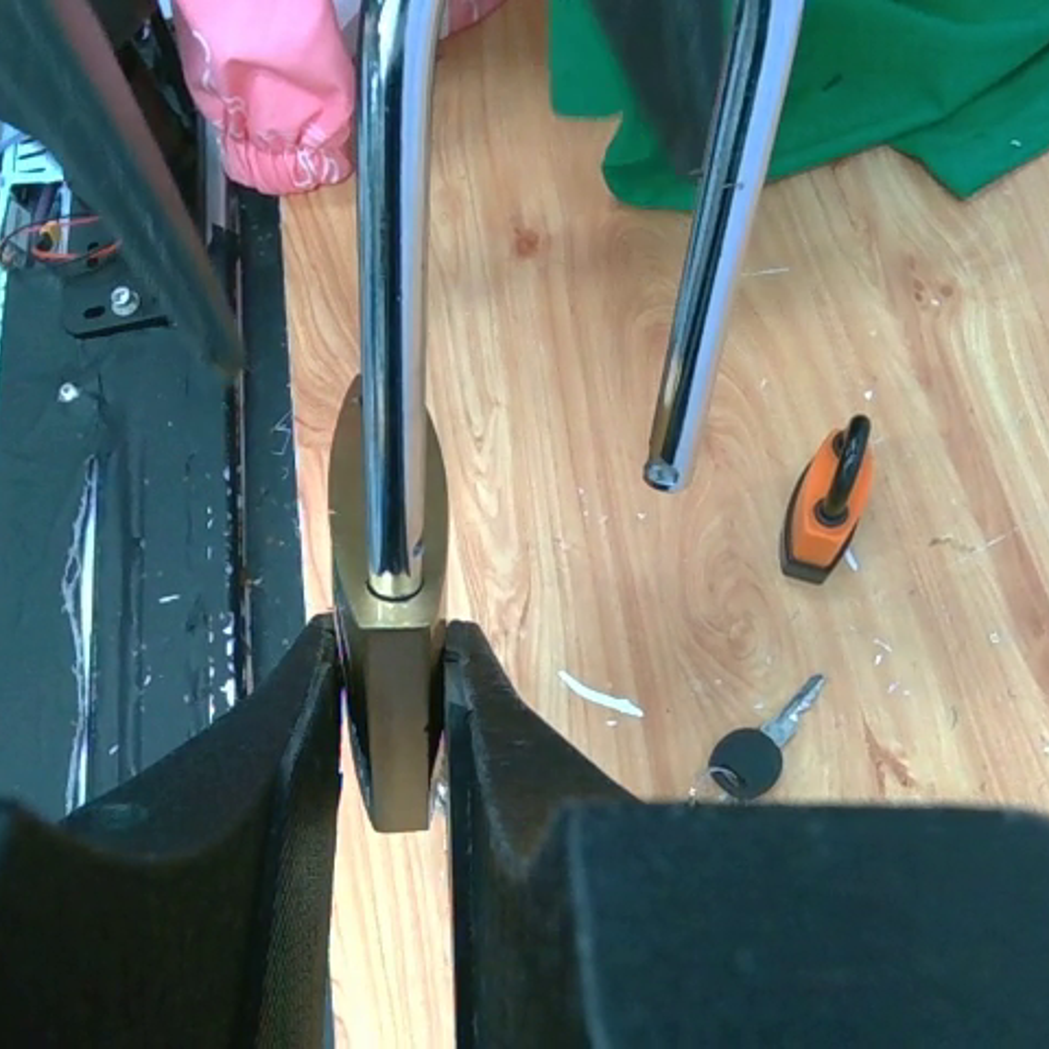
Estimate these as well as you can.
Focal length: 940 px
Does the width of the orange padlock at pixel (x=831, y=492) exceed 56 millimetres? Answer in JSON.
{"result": false}
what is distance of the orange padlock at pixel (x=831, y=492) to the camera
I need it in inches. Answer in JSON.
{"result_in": 11.9}
